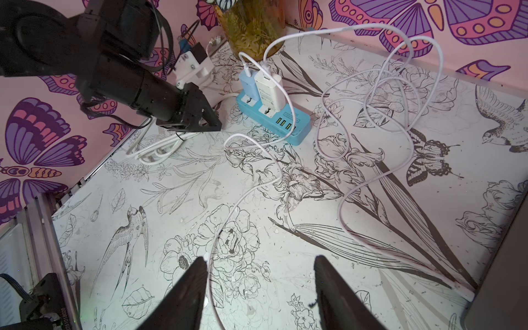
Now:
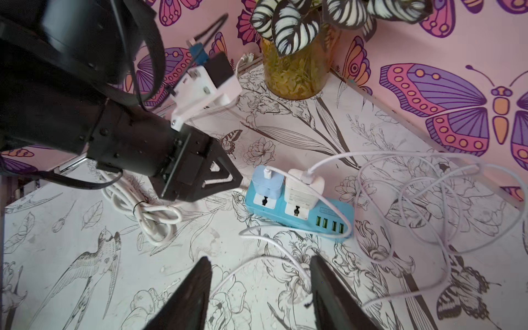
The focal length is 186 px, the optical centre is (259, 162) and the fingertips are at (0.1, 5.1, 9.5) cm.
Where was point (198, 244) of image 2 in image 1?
[205, 194]
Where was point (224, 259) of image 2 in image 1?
[228, 198]
